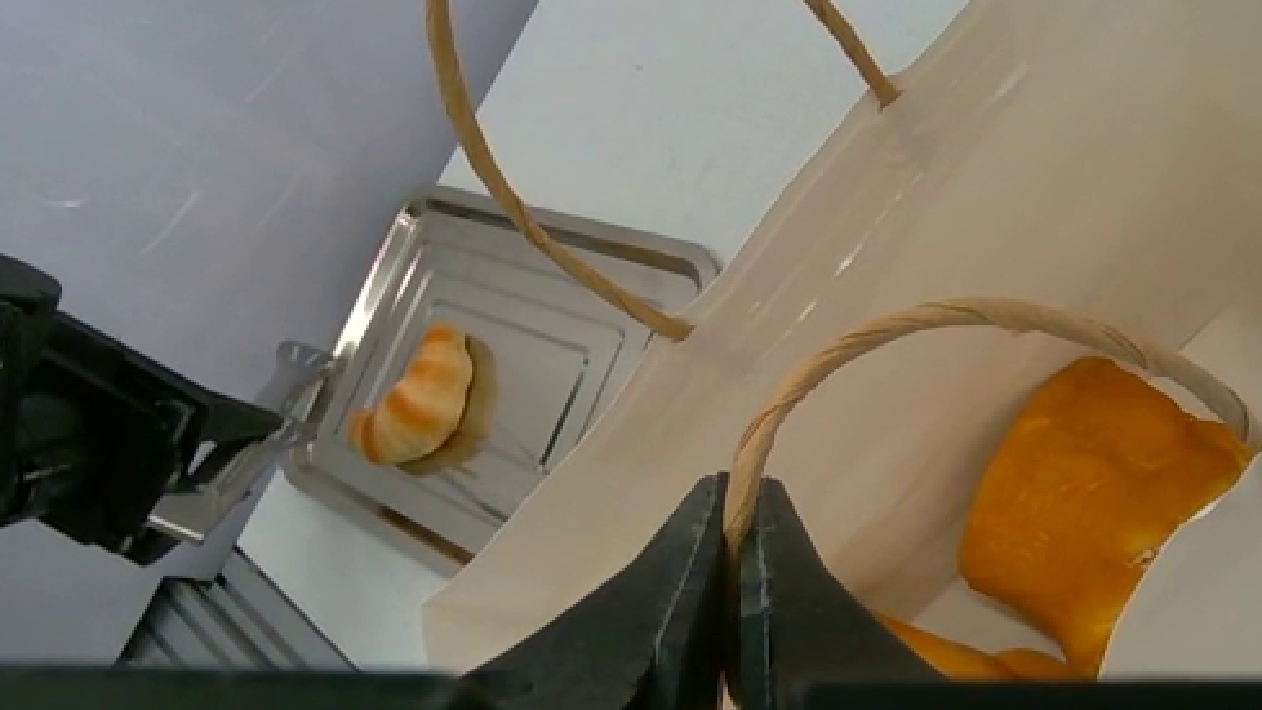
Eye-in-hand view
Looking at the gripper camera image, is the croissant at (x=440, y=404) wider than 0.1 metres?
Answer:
No
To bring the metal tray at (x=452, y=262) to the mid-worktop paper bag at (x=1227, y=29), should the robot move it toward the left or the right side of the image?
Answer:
right
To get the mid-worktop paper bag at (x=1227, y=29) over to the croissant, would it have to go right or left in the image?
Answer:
left
